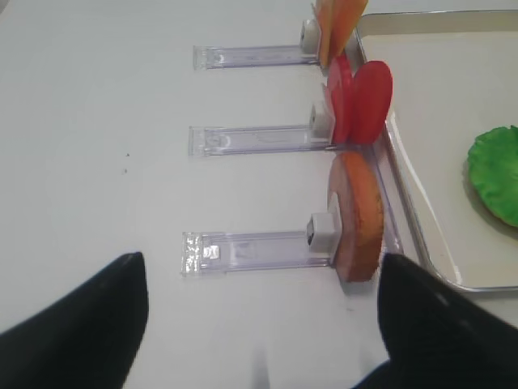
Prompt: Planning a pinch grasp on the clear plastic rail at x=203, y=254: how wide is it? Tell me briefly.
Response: Somewhere near 3.2 centimetres.

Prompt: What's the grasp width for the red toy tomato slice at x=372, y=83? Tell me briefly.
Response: Around 3.4 centimetres, I'd say.

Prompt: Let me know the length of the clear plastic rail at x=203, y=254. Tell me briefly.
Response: It comes to about 11.0 centimetres.

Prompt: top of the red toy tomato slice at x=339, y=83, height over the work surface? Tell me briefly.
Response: Its top is 8.3 centimetres up.

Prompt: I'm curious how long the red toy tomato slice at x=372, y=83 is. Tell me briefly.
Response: Estimated 7.5 centimetres.

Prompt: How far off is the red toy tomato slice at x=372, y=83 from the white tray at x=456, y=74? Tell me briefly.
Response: They're about 17.4 centimetres apart.

